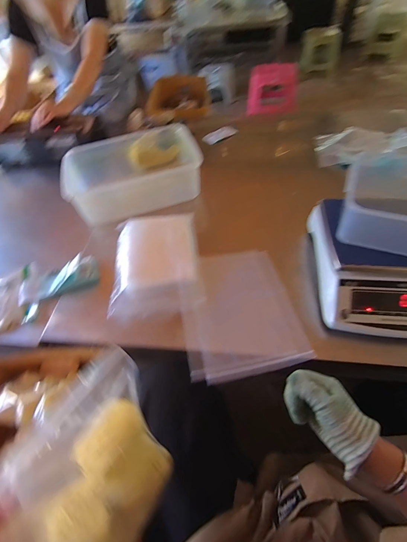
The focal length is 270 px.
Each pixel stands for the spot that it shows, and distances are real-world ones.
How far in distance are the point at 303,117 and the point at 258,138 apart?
470mm

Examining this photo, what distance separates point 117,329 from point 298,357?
1.183 feet

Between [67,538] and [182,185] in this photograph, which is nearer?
[67,538]

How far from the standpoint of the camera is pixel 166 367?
51.2cm

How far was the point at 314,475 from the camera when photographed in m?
0.41

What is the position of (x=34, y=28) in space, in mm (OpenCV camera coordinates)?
(-669, -961, 1079)

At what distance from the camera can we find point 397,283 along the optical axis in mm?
498

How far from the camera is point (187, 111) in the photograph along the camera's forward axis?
144.6cm

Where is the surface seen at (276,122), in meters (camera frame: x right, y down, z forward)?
(0.574, -1.165, 2.142)

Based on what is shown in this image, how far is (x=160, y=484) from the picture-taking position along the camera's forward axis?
34.3 cm

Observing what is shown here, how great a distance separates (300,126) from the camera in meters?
2.03

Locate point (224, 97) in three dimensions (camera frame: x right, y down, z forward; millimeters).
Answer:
(178, -1472, 2312)

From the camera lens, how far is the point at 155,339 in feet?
1.80

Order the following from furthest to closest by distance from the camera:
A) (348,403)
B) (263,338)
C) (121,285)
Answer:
1. (121,285)
2. (263,338)
3. (348,403)

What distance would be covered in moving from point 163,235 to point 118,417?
428 mm

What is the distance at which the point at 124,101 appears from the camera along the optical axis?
4.307ft

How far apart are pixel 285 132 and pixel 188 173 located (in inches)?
68.44

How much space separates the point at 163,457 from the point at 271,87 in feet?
7.52

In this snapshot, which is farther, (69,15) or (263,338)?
(69,15)

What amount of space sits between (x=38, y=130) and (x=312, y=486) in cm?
124.2

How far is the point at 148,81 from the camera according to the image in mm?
2388

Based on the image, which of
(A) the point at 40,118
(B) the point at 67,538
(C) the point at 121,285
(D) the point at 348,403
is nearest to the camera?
(B) the point at 67,538

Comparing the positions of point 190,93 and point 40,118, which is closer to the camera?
point 40,118
